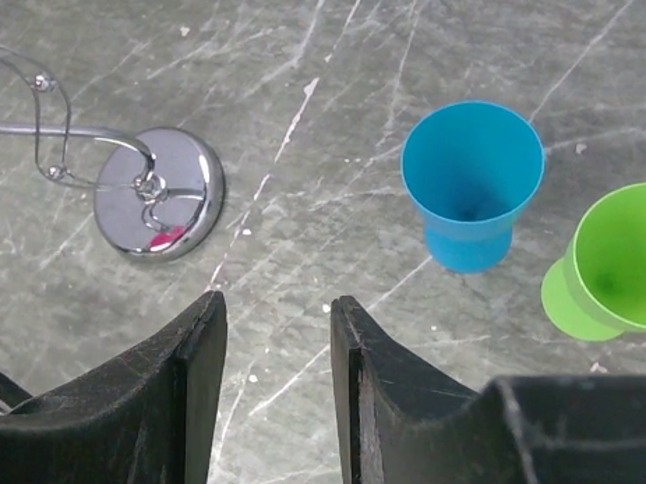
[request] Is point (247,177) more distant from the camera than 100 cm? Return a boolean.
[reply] False
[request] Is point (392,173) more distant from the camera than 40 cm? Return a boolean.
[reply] True
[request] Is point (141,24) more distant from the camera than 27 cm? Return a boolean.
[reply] True
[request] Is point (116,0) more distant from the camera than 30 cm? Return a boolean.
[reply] True
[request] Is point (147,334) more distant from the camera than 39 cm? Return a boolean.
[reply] True
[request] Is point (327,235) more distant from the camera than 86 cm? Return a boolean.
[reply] False
